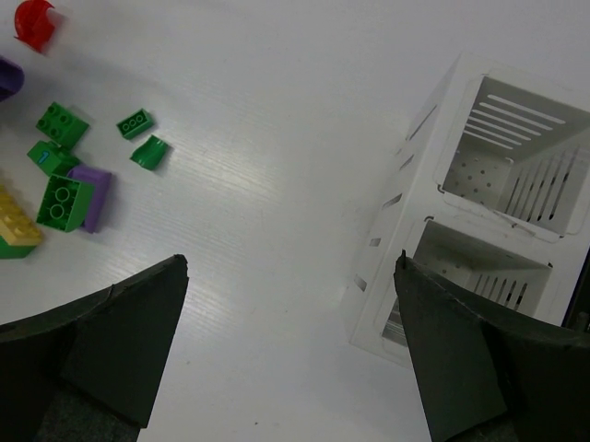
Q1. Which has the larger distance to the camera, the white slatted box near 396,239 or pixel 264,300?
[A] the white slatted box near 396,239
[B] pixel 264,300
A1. [B] pixel 264,300

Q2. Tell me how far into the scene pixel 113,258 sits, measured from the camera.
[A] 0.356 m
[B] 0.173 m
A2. [A] 0.356 m

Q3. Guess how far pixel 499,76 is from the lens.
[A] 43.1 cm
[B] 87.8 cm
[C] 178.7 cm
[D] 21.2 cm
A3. [D] 21.2 cm

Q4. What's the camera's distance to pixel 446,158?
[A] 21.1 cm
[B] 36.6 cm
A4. [A] 21.1 cm

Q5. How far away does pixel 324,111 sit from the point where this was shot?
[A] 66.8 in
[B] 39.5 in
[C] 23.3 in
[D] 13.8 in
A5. [D] 13.8 in

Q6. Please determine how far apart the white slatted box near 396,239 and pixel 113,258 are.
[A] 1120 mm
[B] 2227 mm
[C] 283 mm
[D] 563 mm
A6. [C] 283 mm

